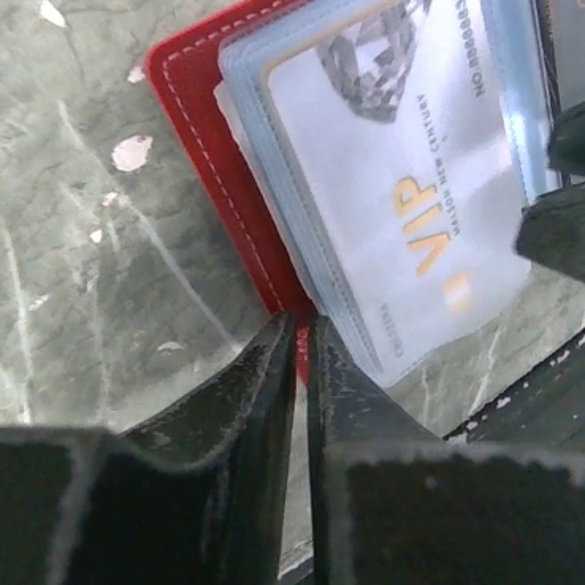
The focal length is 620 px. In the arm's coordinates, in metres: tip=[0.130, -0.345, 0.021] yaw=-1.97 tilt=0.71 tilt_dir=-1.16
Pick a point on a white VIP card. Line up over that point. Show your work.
White VIP card: pixel (386, 108)
Spot straight below the gripper: (304, 310)
Offset right in the picture ≈ 0.012 m
Offset up in the picture ≈ 0.053 m
Picture right, in the arm's axes = (cos(yaw), sin(yaw)) = (cos(-1.97), sin(-1.97)) = (-0.389, -0.921)
Picture up, in the arm's axes = (-sin(yaw), cos(yaw)) = (0.921, -0.389)
Move = offset right × picture right + offset up × picture up = 0.012 × (-0.389, -0.921) + 0.053 × (0.921, -0.389) = (0.044, -0.032) m
Target = tip + move = (0.130, -0.345) + (0.044, -0.032) = (0.174, -0.377) m
Distance to move = √(0.044² + (-0.032)²) = 0.054 m
Lined up to begin with (within 0.02 m)? 0.054 ≥ 0.02, so no
